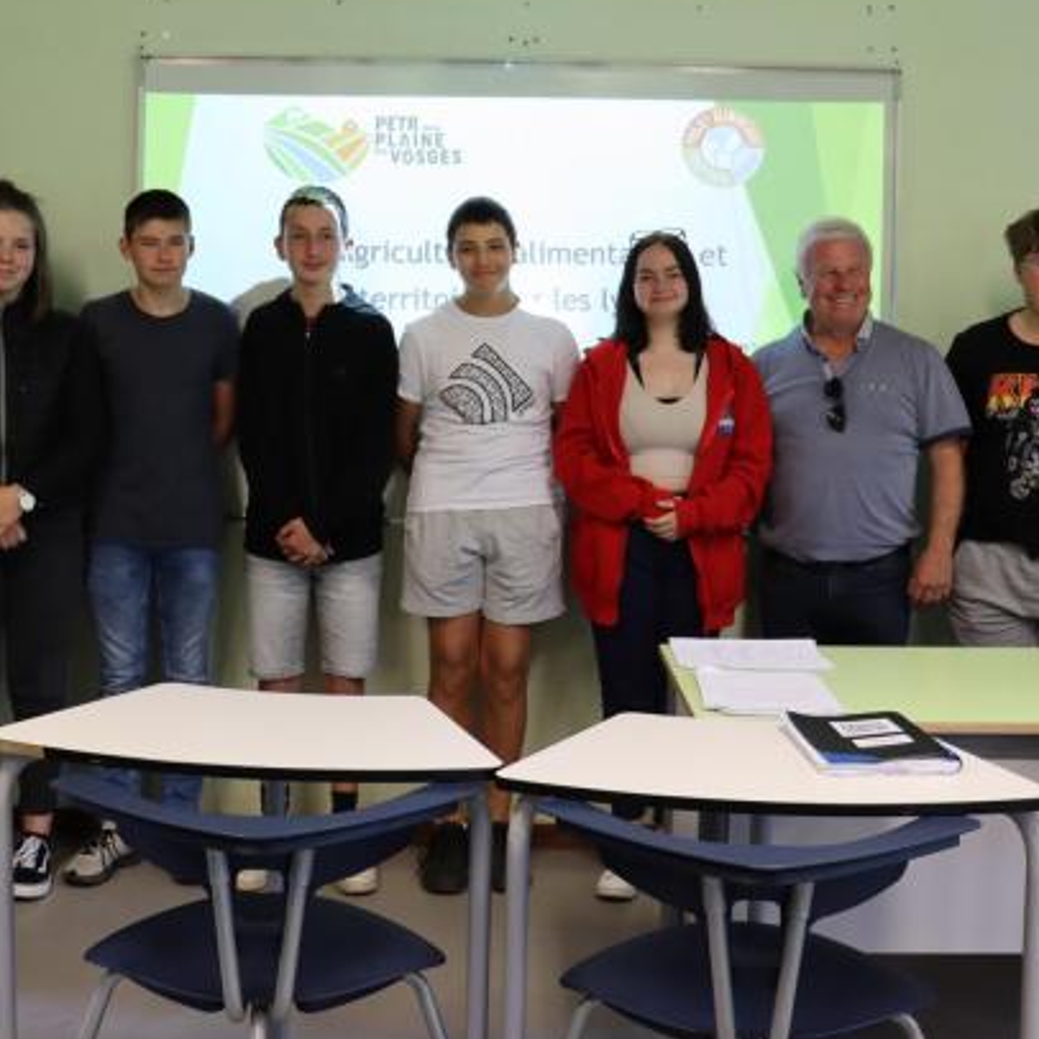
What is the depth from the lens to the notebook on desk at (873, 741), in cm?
217.0
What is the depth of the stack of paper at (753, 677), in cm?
263.6
